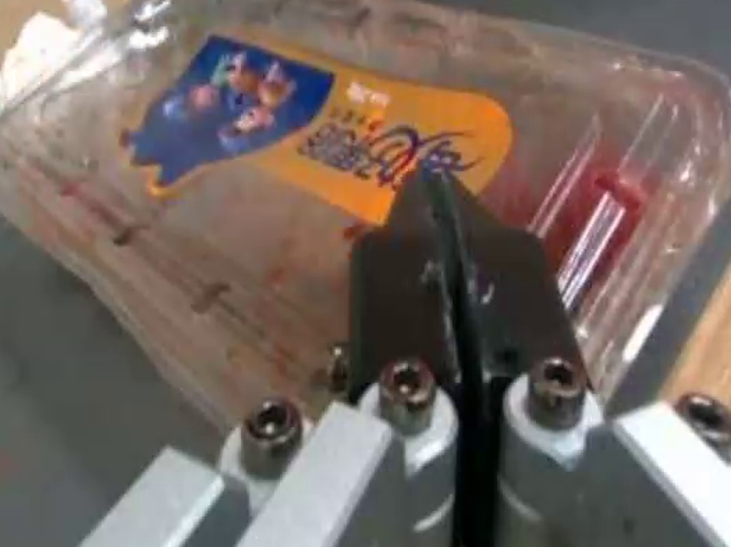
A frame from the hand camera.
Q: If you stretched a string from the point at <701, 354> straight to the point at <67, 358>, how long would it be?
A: 165 mm
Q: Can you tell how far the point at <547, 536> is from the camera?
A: 93 mm
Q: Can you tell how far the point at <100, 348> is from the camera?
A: 194 mm
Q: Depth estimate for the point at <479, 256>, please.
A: 119 mm
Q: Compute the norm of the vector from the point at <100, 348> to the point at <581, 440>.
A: 147 mm
